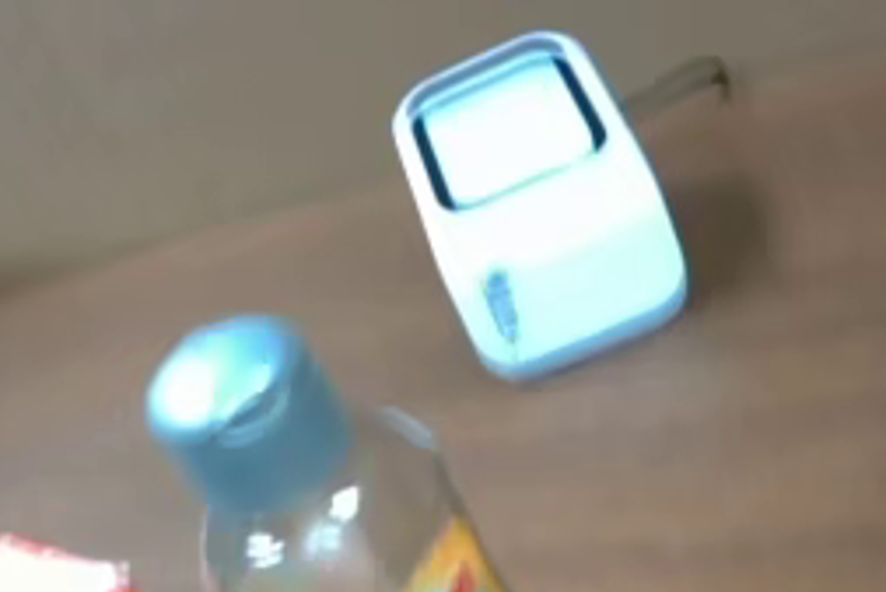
Operator: What's the depth of the white barcode scanner near (x=544, y=211) in this frame?
Options: 20.1 centimetres | 94.2 centimetres | 43.5 centimetres | 9.3 centimetres
Robot: 43.5 centimetres
Operator: Quick check: the white barcode scanner near (x=544, y=211) wider than 20 centimetres?
Options: Yes | No
Robot: No
